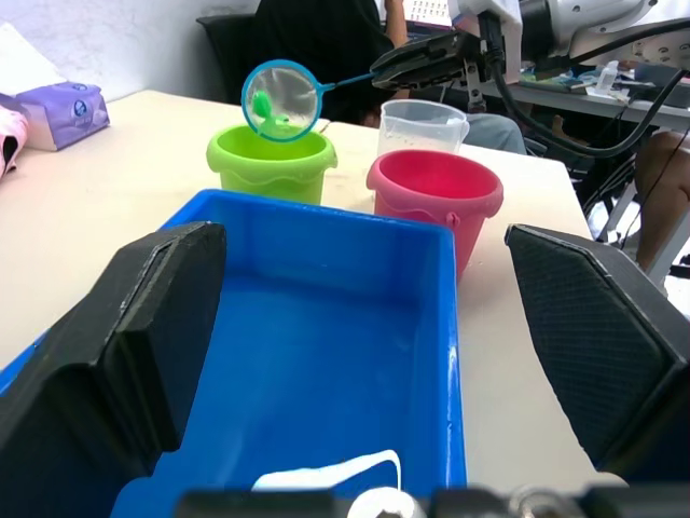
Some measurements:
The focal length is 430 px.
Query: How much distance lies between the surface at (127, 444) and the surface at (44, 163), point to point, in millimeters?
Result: Straight line: 581 millimeters.
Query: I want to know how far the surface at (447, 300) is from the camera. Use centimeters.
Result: Close to 23.1 centimeters.
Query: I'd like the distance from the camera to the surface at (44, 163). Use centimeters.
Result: 51.7 centimeters from the camera.
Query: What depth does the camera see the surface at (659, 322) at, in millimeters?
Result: 58 millimeters from the camera.
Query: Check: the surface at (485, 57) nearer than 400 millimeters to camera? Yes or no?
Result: Yes
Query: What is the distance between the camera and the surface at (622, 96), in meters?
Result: Around 1.024 meters.
